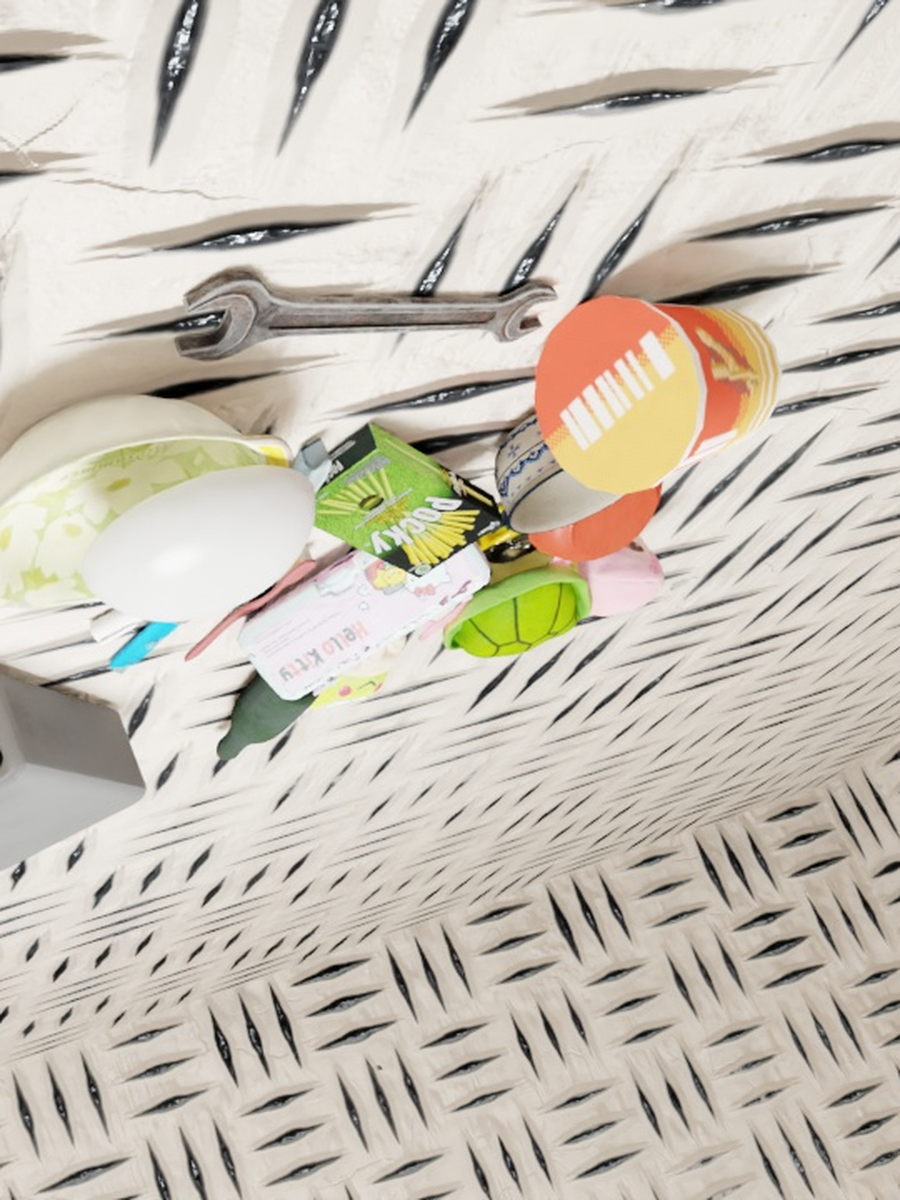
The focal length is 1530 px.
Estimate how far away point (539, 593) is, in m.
1.290
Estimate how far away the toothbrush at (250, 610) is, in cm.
122.1
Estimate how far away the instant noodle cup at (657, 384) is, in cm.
100.5
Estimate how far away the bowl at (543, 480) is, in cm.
111.6
